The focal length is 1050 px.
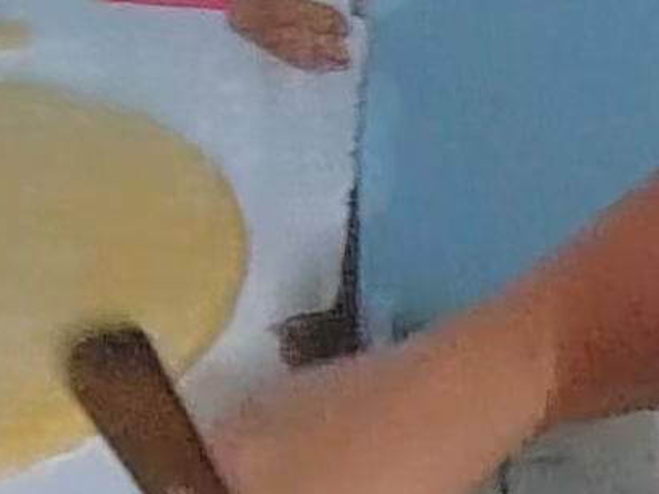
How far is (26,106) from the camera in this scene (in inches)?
38.75

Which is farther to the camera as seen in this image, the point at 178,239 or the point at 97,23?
the point at 97,23

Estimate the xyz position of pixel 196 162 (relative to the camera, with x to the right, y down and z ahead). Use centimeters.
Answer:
(-12.1, -7.6, 94.2)

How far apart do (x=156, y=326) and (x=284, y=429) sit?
457 millimetres

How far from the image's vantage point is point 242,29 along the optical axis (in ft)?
3.682

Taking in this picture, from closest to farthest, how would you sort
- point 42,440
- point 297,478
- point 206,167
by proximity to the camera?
point 297,478 < point 42,440 < point 206,167

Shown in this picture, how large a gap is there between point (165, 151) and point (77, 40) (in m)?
0.247

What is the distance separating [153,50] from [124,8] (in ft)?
0.304

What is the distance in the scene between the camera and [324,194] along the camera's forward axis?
0.930m

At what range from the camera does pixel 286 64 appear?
1088 millimetres

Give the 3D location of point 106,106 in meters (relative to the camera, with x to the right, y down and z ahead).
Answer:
(-0.217, -0.137, 1.005)

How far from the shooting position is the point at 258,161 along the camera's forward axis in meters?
0.957

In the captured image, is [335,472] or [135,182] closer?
[335,472]

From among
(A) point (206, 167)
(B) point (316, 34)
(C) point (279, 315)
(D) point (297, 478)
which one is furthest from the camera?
(B) point (316, 34)

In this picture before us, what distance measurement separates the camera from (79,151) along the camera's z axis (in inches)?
36.85

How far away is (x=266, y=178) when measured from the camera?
3.081 ft

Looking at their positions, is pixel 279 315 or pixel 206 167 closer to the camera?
pixel 279 315

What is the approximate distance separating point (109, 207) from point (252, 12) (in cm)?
34.3

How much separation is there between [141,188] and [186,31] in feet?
0.956

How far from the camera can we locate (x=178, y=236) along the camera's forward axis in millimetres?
865

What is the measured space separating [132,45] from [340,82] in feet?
0.769

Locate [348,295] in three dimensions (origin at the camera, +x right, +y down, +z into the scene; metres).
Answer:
(0.015, 0.040, 0.869)

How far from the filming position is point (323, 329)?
840mm
